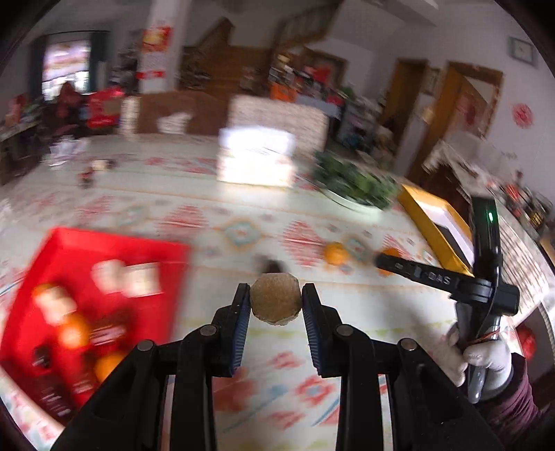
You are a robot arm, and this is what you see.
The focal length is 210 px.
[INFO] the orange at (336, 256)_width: 3.4 cm
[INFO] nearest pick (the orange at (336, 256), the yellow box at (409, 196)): the orange
